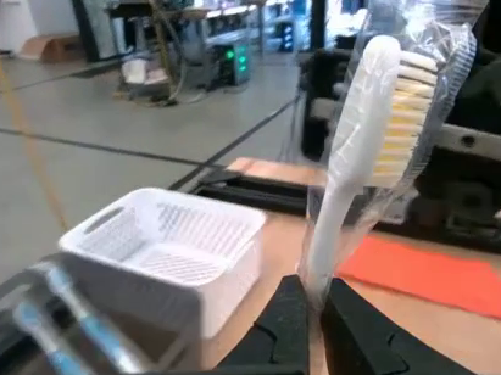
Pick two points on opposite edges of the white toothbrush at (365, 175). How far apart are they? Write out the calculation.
True size ≈ 1.6 cm
Opposite edges: (329, 164), (396, 185)
Apparent size = sqrt((396 - 329)^2 + (185 - 164)^2) = 70 px
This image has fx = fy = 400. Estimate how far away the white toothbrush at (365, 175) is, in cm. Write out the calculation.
Distance from the camera = focal length * true size / apparent size = 400 * 1.6 / 70 = 9.1 cm
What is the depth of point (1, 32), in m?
5.85
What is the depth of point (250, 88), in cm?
465.7
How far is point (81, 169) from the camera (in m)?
2.84
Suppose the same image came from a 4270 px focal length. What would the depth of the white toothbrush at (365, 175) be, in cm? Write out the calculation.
Distance from the camera = focal length * true size / apparent size = 4270 * 1.6 / 70 = 97.6 cm
